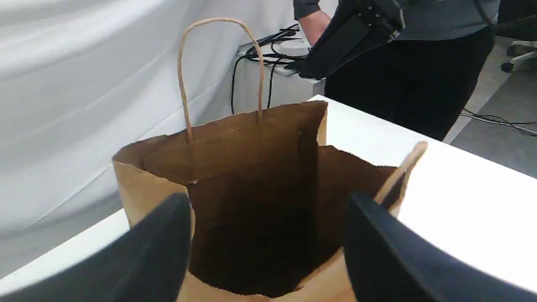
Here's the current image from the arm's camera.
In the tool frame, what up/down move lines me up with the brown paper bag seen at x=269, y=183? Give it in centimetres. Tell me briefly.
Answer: Shift 14.1 centimetres down.
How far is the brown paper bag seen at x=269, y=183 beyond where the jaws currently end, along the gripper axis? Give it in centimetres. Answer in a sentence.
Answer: Along the gripper's pointing direction, the brown paper bag seen at x=269, y=183 lies ahead of the fingertips by 28.9 centimetres.
